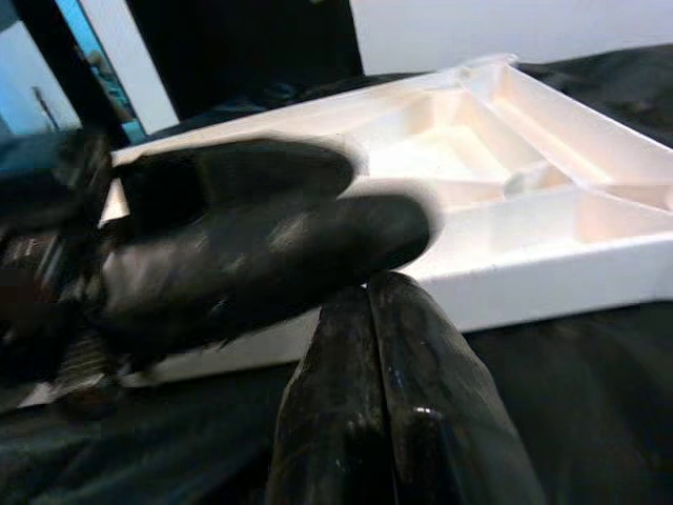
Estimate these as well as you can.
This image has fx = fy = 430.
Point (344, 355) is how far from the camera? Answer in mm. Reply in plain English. 67 millimeters from the camera.
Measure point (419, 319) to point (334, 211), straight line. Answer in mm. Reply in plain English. Approximately 27 millimeters.
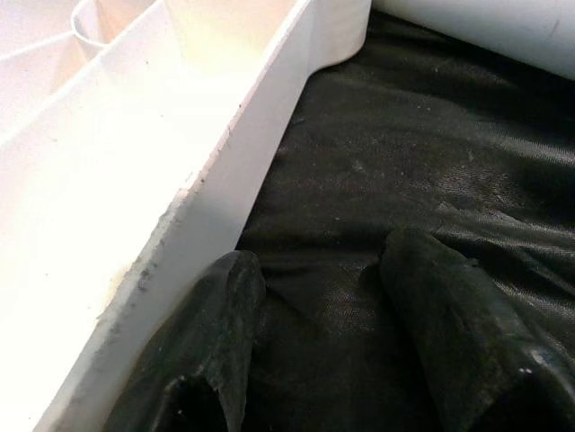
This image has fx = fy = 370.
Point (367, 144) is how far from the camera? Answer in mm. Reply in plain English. 140 millimeters from the camera.
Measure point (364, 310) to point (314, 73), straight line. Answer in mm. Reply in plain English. Approximately 116 millimeters.
